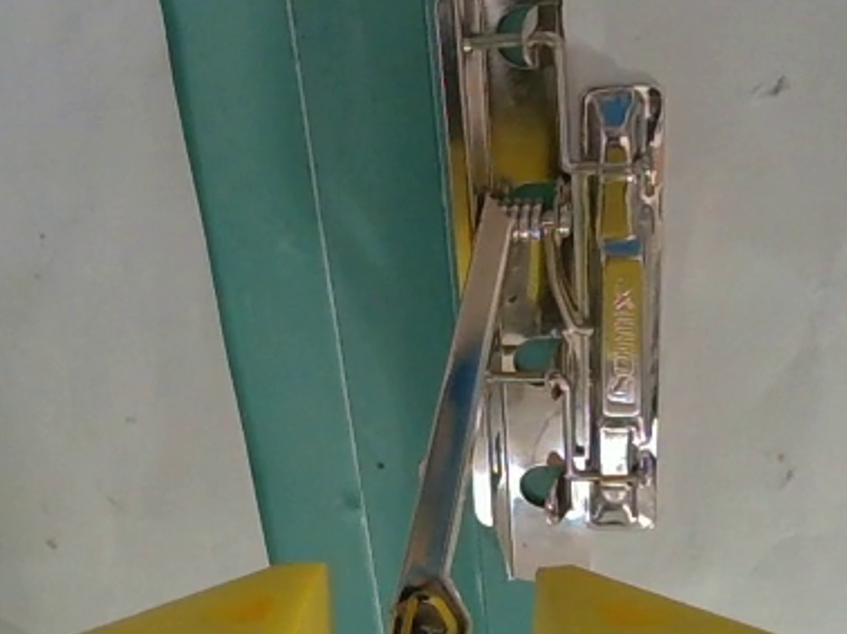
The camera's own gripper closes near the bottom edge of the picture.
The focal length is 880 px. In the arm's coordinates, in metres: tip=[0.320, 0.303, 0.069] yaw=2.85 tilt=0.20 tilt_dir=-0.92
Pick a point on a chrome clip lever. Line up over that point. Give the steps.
Chrome clip lever: pixel (460, 408)
Spot straight below the gripper: (434, 608)
Offset right in the image ~ 0.000 m
Offset up in the image ~ 0.014 m
Image right, in the arm's axes = (cos(yaw), sin(yaw)) = (cos(2.85), sin(2.85)) = (-0.958, 0.287)
Image up, in the arm's axes = (-sin(yaw), cos(yaw)) = (-0.287, -0.958)
Move = offset right * image right + offset up * image up = 0.000 * (-0.958, 0.287) + 0.014 * (-0.287, -0.958) = (-0.004, -0.013) m
Goal = tip + move = (0.320, 0.303) + (-0.004, -0.013) = (0.316, 0.290) m
Length of the move = sqrt((-0.004)**2 + (-0.013)**2) = 0.014 m
Lined up before the move (within 0.02 m)? 0.014 < 0.02, so yes
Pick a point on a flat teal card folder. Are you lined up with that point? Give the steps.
Flat teal card folder: pixel (312, 202)
Spot straight below the gripper: (434, 608)
Offset right in the image ~ -0.027 m
Offset up in the image ~ 0.031 m
Image right, in the arm's axes = (cos(yaw), sin(yaw)) = (cos(2.85), sin(2.85)) = (-0.958, 0.287)
Image up, in the arm's axes = (-sin(yaw), cos(yaw)) = (-0.287, -0.958)
Move = offset right * image right + offset up * image up = -0.027 * (-0.958, 0.287) + 0.031 * (-0.287, -0.958) = (0.017, -0.037) m
Goal = tip + move = (0.320, 0.303) + (0.017, -0.037) = (0.337, 0.266) m
Length of the move = sqrt(0.017**2 + (-0.037)**2) = 0.041 m
Lined up (within 0.02 m)? 0.041 >= 0.02, so no
